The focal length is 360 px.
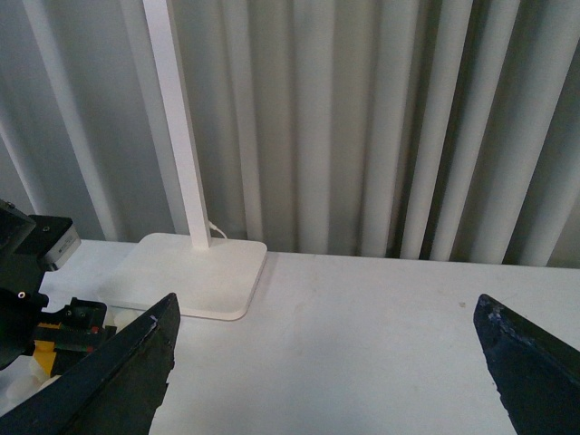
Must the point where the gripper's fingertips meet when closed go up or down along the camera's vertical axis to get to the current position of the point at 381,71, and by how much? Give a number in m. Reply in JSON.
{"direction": "up", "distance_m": 0.225}

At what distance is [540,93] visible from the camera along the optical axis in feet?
1.452

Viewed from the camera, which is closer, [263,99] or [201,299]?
[201,299]

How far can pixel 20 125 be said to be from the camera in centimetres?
60.8

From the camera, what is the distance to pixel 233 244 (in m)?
0.603

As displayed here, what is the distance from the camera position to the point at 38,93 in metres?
0.578

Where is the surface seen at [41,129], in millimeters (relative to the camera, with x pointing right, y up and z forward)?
(-427, 159, 612)

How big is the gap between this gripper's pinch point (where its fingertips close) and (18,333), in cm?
26.6

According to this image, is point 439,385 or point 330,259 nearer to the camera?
point 439,385

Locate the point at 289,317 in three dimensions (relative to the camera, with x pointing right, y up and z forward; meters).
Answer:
(-0.001, -0.127, 0.480)

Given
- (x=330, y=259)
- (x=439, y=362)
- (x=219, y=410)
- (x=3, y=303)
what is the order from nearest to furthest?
(x=3, y=303)
(x=219, y=410)
(x=439, y=362)
(x=330, y=259)

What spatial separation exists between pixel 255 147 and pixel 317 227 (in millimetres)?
170

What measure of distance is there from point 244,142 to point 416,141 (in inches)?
10.32

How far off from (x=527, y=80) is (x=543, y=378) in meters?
0.495

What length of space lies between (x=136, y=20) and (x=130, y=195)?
1.013 ft

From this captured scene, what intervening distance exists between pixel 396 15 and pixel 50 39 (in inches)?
18.88

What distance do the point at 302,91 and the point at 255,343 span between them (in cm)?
35.1

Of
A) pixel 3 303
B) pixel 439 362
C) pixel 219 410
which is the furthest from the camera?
pixel 439 362

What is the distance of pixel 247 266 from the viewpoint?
0.548 metres

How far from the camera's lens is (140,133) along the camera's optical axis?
23.85 inches

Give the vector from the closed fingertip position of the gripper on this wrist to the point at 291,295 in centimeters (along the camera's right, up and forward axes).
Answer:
(-0.6, -8.4, 41.8)

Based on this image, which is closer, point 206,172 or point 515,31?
point 515,31

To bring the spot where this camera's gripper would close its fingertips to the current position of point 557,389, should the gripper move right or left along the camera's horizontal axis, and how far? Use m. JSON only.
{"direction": "right", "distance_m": 0.046}

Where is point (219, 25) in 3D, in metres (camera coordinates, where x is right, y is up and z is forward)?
(-0.100, 0.278, 0.508)

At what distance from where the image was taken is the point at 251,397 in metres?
0.381

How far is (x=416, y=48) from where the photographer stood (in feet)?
1.550

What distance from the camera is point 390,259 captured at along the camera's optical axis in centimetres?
59.9
